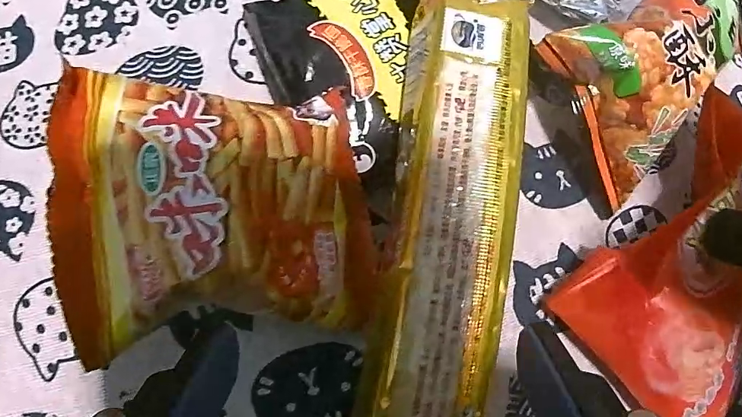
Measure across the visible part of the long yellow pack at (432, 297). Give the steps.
True size ≈ 3.2 cm
Edges: (384, 289), (503, 311)
Size in pixels = √((503 − 384)² + (311 − 289)²) = 121 px
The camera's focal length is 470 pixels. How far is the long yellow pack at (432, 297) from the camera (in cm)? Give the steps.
Depth = focal length × true size ÷ size in pixels = 470 × 3.2 ÷ 121 = 12.4 cm
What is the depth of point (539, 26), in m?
0.202
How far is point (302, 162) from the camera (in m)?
0.130
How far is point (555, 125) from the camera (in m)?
0.192
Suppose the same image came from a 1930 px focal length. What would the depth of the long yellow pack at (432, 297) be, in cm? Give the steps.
Depth = focal length × true size ÷ size in pixels = 1930 × 3.2 ÷ 121 = 51.0 cm
